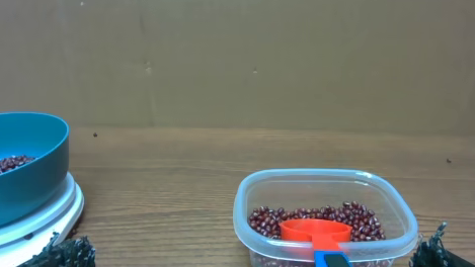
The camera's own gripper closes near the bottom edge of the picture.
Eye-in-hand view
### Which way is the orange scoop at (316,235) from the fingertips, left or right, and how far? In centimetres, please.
Right: 5.1 centimetres.

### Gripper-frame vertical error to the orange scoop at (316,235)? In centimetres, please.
Down: 11.7 centimetres.

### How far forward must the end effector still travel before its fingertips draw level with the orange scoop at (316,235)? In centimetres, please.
14.5 centimetres.

